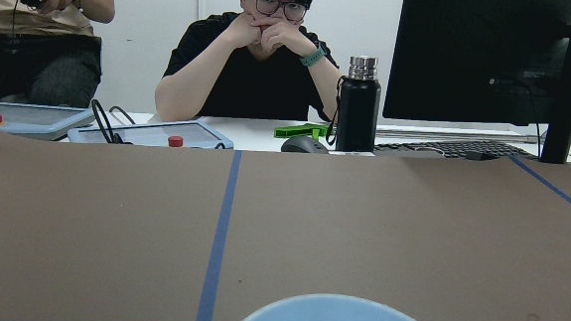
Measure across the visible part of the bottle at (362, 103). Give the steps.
Physical size ≈ 6.7 cm
Endpoints: (340, 102), (378, 105)
Size in pixels = √((378 − 340)² + (105 − 102)²) = 38 px
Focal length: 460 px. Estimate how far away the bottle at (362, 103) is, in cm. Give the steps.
Depth = focal length × physical size ÷ size in pixels = 460 × 6.7 ÷ 38 = 81.1 cm
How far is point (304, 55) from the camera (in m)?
1.128
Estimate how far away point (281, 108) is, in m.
1.321
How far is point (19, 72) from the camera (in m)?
1.494
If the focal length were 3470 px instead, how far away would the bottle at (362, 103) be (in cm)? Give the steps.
Depth = focal length × physical size ÷ size in pixels = 3470 × 6.7 ÷ 38 = 611.8 cm
